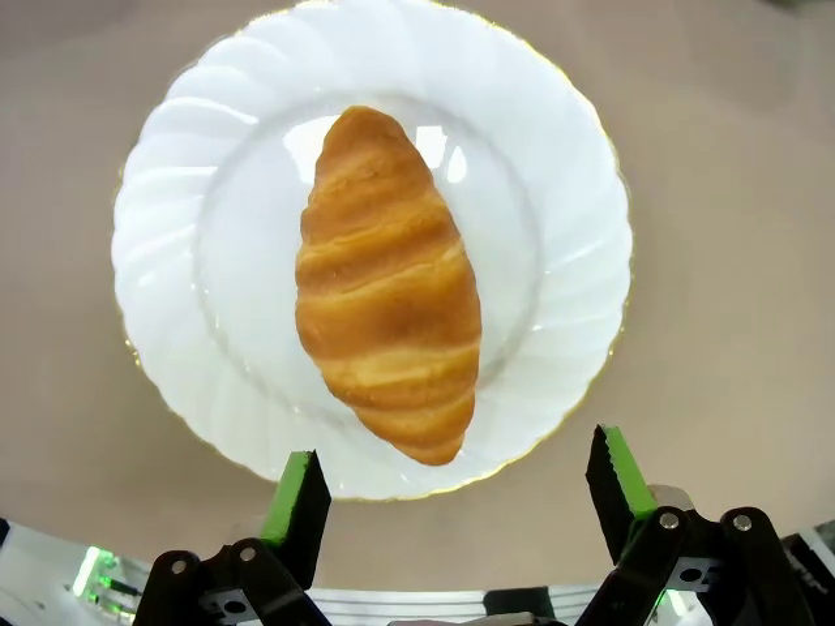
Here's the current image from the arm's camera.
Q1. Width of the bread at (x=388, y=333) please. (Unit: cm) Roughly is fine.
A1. 7 cm

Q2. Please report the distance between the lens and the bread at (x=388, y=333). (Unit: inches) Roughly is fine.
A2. 6 in

